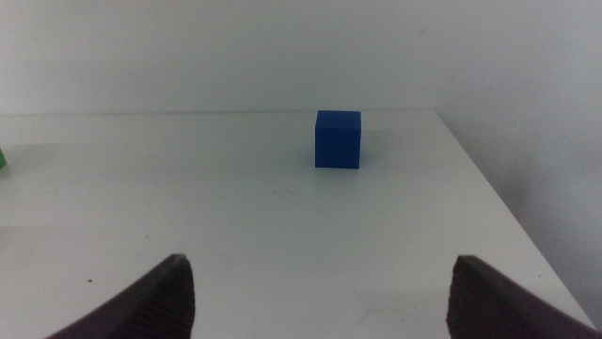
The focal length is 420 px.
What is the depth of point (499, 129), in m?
0.66
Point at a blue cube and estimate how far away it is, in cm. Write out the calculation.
Pixel: (337, 122)
Endpoints: (338, 111), (338, 168)
Size in the image = 168 - 111 = 57 px
Physical size: about 6.7 cm
Depth = focal length * physical size / size in the image = 420 * 6.7 / 57 = 49.4 cm
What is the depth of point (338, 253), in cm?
35.9
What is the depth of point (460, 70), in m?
0.61
